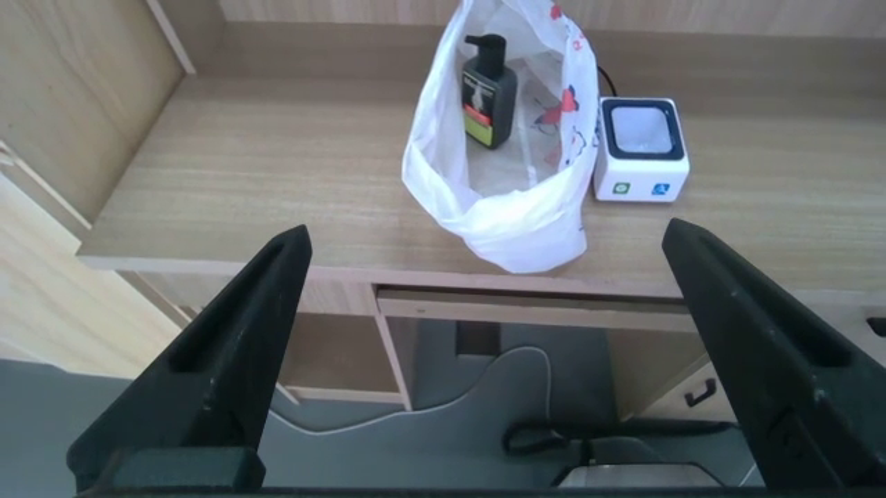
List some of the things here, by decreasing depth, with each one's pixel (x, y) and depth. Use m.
1. black pump bottle: [489, 86]; 0.524 m
2. white plastic bag: [517, 206]; 0.424 m

